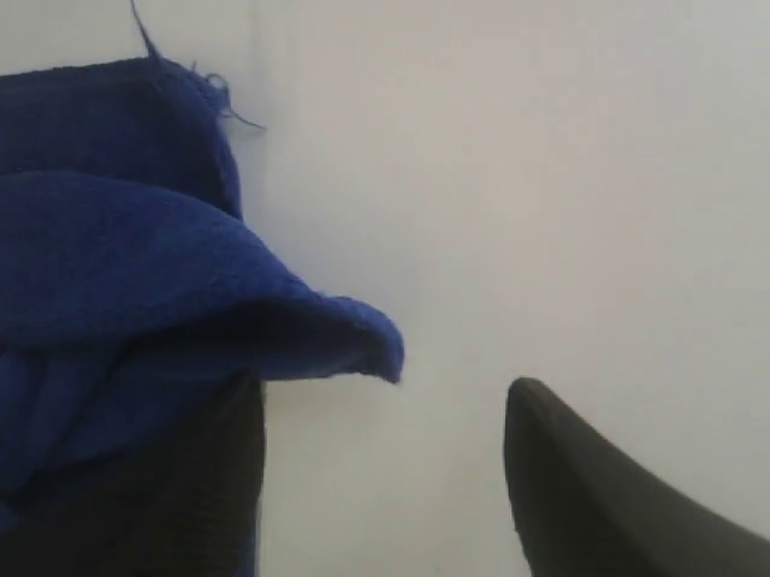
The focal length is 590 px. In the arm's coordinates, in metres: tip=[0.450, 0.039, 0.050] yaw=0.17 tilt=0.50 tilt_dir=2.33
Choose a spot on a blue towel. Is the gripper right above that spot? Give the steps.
Blue towel: at (105, 361)
Spot straight below the gripper: (425, 387)
Offset right in the image ≈ -0.080 m
Offset up in the image ≈ 0.007 m
Image right, in the arm's axes = (cos(yaw), sin(yaw)) = (cos(0.17), sin(0.17)) = (0.986, 0.169)
Image up, in the arm's axes = (-sin(yaw), cos(yaw)) = (-0.169, 0.986)
Move = offset right × image right + offset up × image up = -0.080 × (0.986, 0.169) + 0.007 × (-0.169, 0.986) = (-0.080, -0.007) m
Goal = tip + move = (0.450, 0.039) + (-0.080, -0.007) = (0.370, 0.032) m
Length of the move = √((-0.080)² + (-0.007)²) = 0.080 m
Lined up (within 0.02 m)? 0.080 ≥ 0.02, so no
